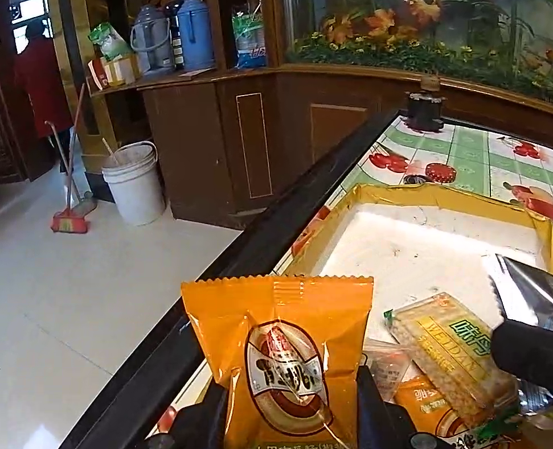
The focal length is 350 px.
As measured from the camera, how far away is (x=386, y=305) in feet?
0.748

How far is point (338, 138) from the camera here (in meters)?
1.358

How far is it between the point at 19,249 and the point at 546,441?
2.480 metres

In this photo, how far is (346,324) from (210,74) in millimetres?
1438

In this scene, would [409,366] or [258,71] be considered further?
[258,71]

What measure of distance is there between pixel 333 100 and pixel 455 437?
1294 mm

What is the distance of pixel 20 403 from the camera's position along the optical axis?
0.924 metres

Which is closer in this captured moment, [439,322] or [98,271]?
[439,322]

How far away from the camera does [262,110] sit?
139.6 cm

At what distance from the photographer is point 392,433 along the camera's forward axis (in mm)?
72

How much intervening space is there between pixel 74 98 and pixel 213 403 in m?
2.251

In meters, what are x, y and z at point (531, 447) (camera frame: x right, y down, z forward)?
(0.131, 0.107, 0.116)

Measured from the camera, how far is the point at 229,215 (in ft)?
5.332

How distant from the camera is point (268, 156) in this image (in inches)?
59.68

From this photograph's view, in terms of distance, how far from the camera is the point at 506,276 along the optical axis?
11.0 cm

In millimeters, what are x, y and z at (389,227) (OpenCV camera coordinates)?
(100, 1, 302)

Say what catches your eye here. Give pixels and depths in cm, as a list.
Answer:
- oval logo [288, 366]: 9.7 cm
- pale cracker pack [451, 350]: 15.8 cm

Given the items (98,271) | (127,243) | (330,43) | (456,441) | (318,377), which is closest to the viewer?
(318,377)
